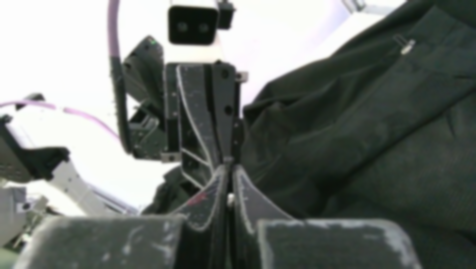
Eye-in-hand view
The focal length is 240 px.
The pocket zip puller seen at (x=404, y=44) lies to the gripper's right.
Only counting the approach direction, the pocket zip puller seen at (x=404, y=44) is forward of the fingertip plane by 20.7 centimeters.
